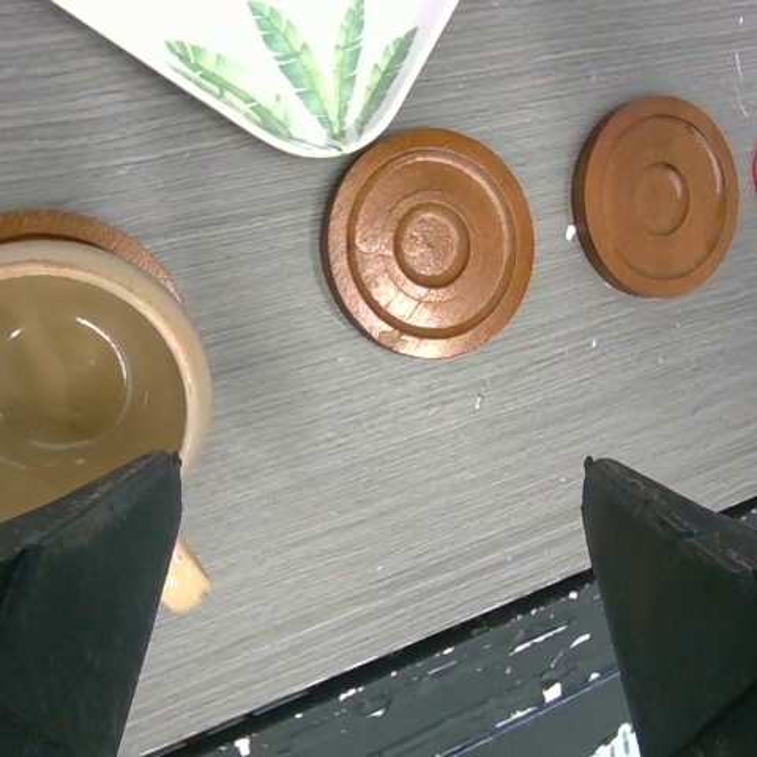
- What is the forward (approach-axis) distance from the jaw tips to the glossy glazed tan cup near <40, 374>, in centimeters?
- 9.0 cm
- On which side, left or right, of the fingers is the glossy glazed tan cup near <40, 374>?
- left
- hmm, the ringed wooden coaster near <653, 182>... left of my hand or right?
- right
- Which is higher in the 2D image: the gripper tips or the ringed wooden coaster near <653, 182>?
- the ringed wooden coaster near <653, 182>
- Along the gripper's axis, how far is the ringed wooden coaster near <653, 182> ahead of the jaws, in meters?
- 0.245 m
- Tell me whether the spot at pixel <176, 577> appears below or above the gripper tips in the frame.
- below
